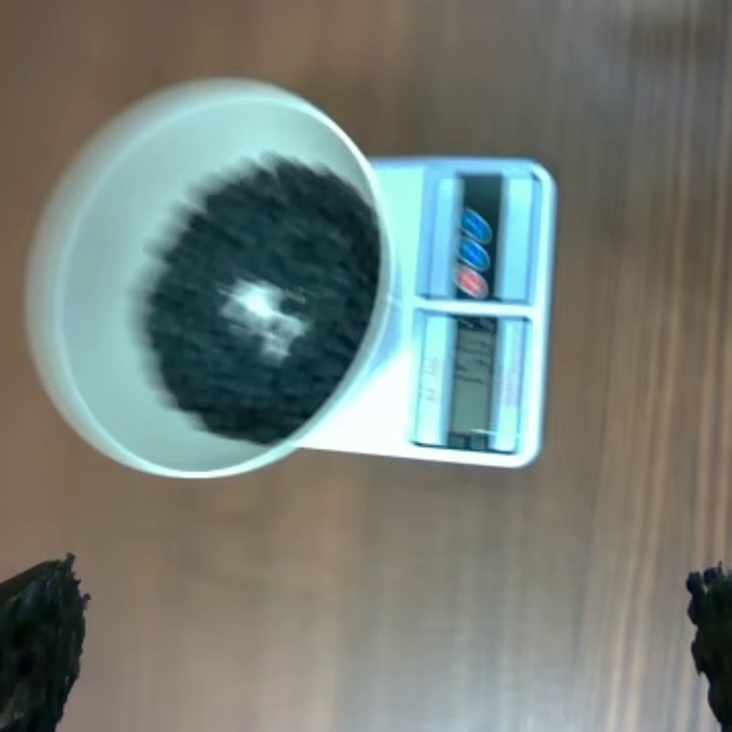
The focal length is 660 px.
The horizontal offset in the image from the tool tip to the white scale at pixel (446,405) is 0.8 inches to the right.
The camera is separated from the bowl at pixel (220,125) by 11.8 inches.
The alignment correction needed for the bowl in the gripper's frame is 3.3 inches to the left and 1.6 inches up.
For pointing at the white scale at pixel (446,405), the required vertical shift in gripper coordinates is down.
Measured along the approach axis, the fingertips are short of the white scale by 8.2 inches.
